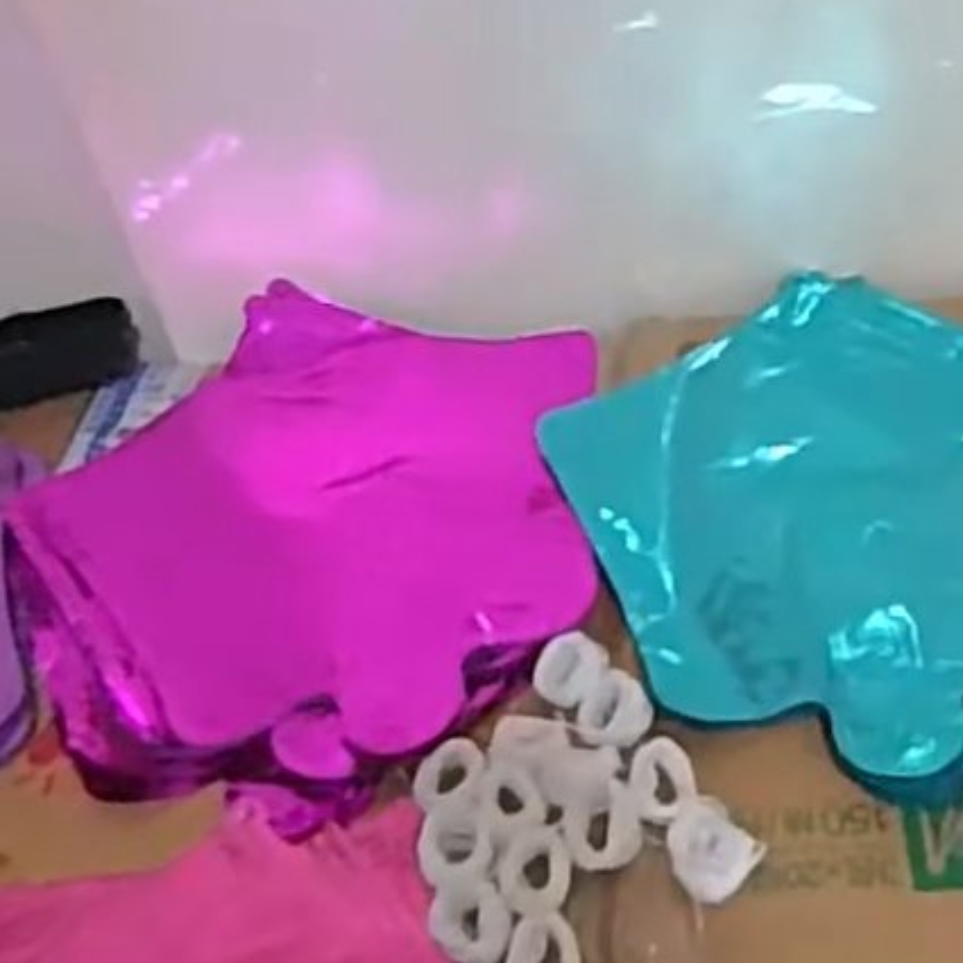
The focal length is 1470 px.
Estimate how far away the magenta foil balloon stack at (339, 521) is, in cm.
60.2
